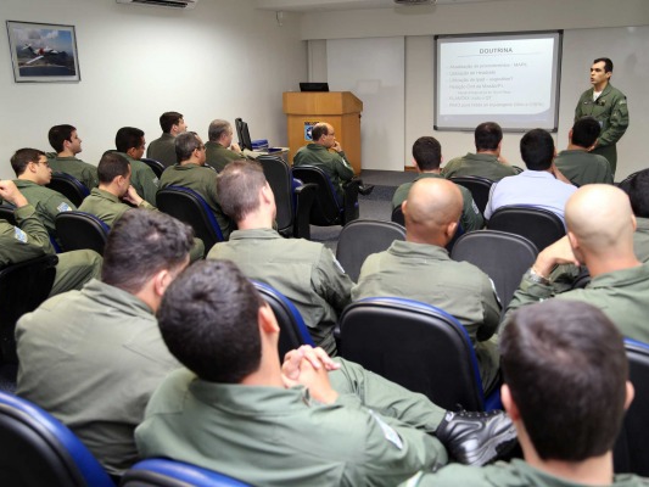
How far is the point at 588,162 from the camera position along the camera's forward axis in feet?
14.2

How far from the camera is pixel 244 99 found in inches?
338

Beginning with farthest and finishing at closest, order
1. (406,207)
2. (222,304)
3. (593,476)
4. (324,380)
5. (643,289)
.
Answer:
(406,207) > (643,289) > (324,380) > (222,304) > (593,476)

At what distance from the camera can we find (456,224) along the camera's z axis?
6.93ft

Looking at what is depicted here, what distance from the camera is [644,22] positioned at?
721 centimetres

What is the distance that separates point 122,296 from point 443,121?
8.10m

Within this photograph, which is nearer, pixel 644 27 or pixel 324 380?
pixel 324 380

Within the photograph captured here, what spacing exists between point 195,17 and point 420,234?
6.57 metres

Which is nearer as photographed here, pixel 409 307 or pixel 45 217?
pixel 409 307

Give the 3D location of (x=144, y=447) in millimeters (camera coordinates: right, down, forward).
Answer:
(-349, 395, 1120)

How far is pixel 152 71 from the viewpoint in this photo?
7091 mm

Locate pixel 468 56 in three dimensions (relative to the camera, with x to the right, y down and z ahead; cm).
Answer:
(213, -277, 848)

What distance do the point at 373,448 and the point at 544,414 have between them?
37cm

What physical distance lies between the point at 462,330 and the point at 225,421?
2.63 feet

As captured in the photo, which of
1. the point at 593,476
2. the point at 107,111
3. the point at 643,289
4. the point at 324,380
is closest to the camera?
the point at 593,476

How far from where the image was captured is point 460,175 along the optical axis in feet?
14.3

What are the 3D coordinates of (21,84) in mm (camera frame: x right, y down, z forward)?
(-2949, -1547, 5655)

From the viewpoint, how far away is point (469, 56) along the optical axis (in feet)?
27.8

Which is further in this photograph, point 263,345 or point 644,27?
point 644,27

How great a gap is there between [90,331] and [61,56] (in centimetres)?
548

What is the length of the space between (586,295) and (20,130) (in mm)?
5672

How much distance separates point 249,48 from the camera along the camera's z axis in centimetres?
856

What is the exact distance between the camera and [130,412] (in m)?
1.38
